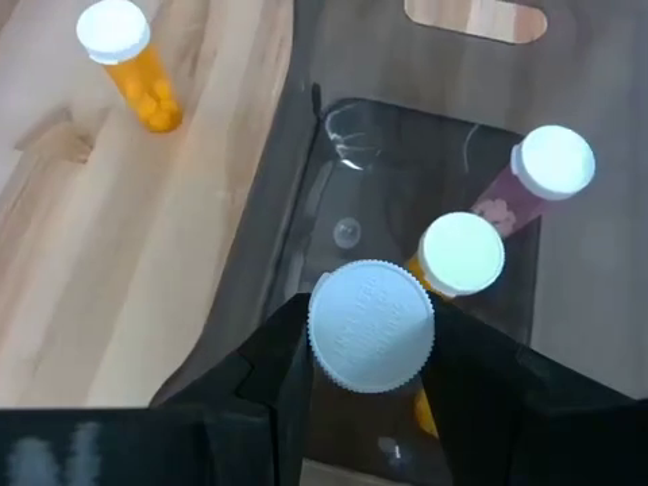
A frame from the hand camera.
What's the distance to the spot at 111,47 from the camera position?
Roughly 17.2 centimeters.

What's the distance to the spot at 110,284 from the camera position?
Roughly 20.2 centimeters.

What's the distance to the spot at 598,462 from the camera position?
Roughly 4.6 centimeters.

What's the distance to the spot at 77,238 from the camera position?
Roughly 20.9 centimeters.

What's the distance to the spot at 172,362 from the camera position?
Roughly 19.1 centimeters.

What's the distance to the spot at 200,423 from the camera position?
Roughly 3.4 centimeters.

